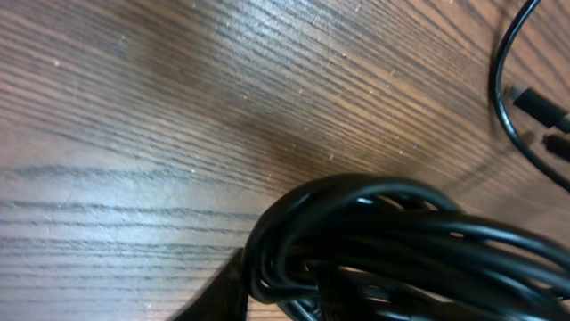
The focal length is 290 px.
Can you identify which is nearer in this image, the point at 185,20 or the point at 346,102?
the point at 185,20

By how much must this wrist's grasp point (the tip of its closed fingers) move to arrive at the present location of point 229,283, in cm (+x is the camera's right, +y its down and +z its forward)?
(-1.3, -0.4, -2.6)

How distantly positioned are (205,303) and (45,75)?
10.3cm

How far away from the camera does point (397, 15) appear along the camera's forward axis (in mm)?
131

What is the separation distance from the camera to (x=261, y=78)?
0.12 meters

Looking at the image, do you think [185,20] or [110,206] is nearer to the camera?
[185,20]

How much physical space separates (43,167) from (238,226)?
0.287 feet

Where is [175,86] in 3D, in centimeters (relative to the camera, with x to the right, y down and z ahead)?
(-4.5, -3.0, 11.7)

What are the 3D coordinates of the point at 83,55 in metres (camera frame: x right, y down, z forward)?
(-0.074, -0.038, 0.104)

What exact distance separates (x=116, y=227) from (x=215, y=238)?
4.7cm

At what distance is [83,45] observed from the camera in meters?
0.10

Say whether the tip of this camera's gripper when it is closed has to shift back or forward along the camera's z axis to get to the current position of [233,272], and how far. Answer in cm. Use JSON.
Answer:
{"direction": "back", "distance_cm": 2.0}

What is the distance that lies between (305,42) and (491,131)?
0.13 m

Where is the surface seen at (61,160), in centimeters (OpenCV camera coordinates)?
(-9.1, 0.0, 11.6)

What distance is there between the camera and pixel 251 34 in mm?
117

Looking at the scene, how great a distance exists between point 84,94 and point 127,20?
3.3cm

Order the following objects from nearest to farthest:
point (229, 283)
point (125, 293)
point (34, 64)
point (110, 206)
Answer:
point (229, 283)
point (34, 64)
point (110, 206)
point (125, 293)

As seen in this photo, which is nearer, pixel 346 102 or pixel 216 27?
pixel 216 27

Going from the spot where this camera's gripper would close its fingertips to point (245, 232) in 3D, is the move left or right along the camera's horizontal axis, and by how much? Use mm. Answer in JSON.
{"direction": "left", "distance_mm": 21}

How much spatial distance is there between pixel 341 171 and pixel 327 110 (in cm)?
3.6

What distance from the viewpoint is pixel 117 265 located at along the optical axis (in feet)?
0.47

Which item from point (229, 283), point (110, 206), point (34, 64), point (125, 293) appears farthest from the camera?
point (125, 293)

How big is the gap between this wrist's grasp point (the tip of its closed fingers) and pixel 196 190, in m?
0.06

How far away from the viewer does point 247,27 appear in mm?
116

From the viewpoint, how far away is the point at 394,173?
168mm

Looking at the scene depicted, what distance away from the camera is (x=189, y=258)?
0.15m

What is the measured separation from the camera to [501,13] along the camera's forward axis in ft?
0.48
